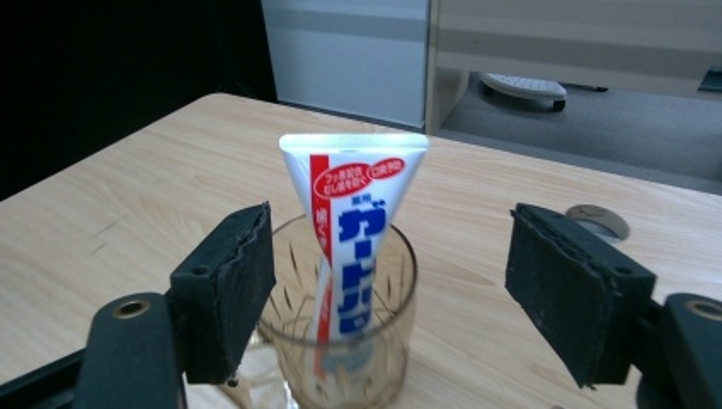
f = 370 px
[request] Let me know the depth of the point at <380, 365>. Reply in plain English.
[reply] About 17.9 cm.
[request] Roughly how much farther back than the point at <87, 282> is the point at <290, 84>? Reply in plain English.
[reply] I'd say 139.7 cm.
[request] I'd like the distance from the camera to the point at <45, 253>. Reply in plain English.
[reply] Looks like 32.7 cm.
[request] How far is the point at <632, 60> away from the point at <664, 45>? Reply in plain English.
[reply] Around 7.5 cm, point to point.
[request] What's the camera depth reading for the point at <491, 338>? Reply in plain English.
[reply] Depth: 24.2 cm.
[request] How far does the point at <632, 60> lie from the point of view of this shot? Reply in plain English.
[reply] 105.7 cm, roughly.
